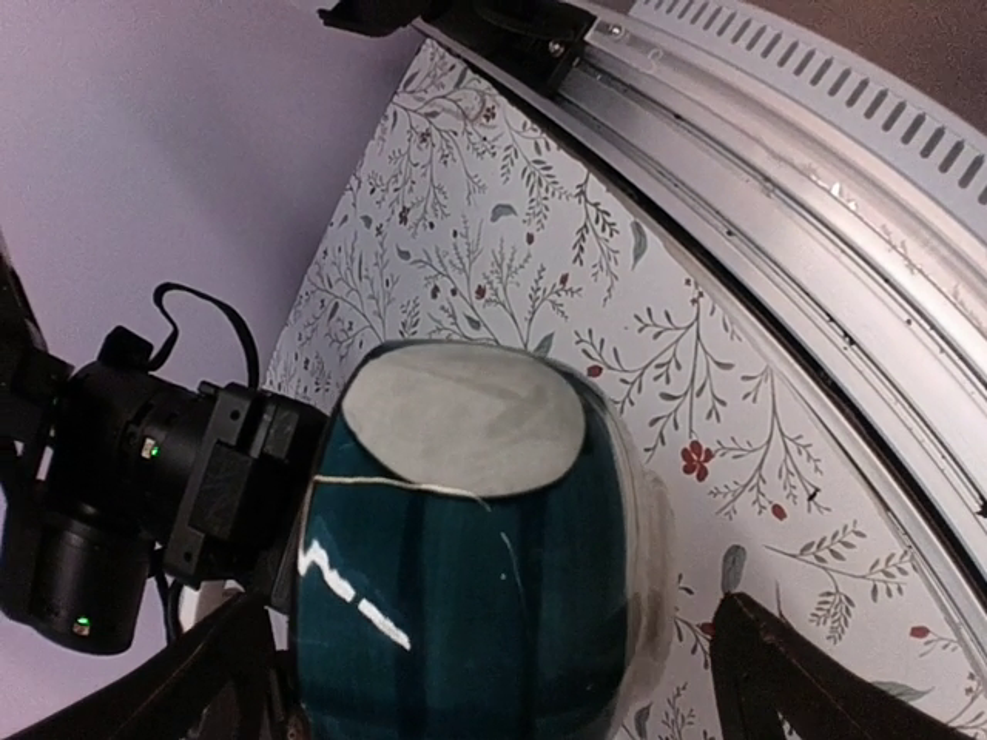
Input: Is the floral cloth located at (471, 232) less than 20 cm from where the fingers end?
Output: no
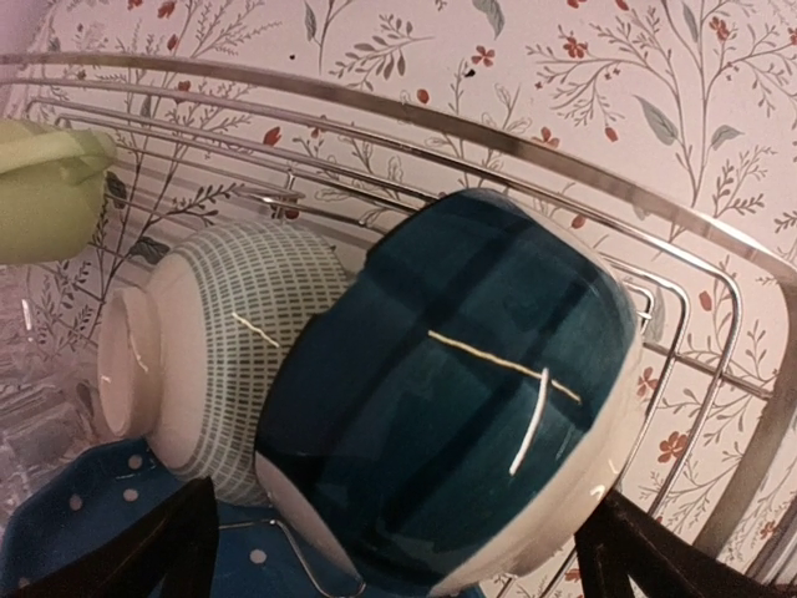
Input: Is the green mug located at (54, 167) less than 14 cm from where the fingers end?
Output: no
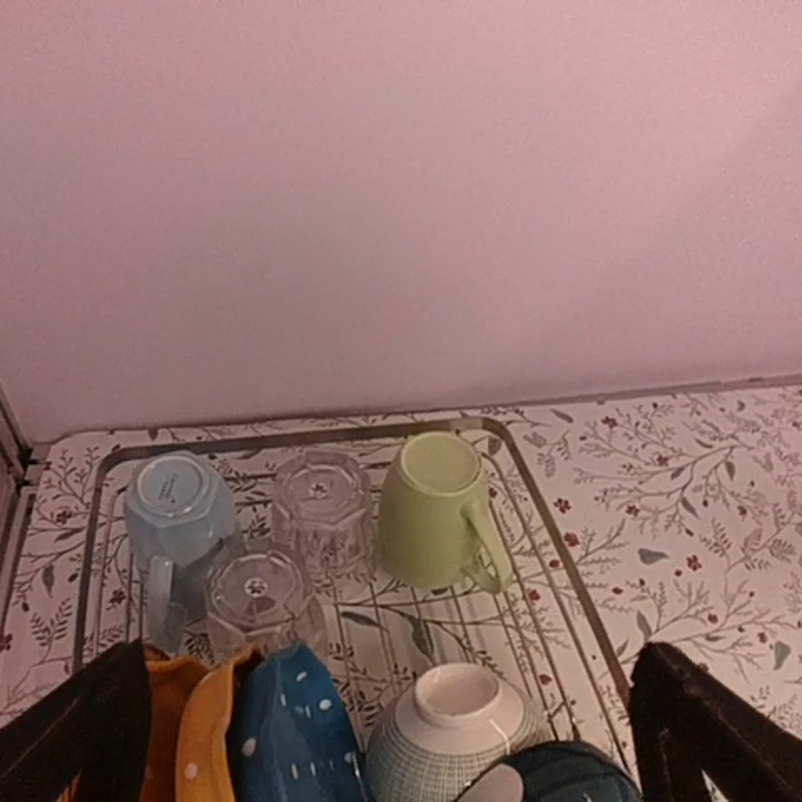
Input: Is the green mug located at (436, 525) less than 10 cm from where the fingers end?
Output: no
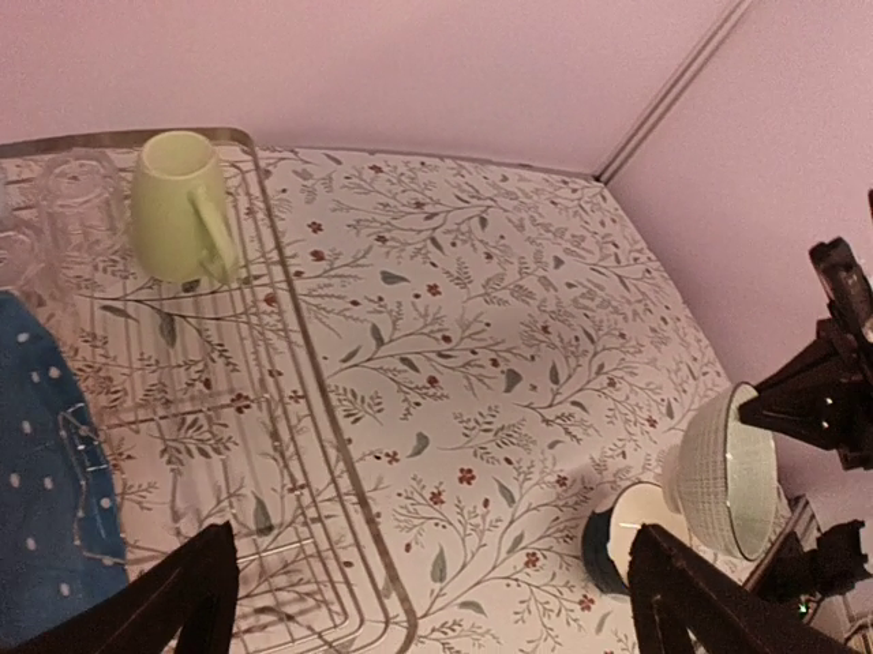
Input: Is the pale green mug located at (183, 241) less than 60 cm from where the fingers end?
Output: yes
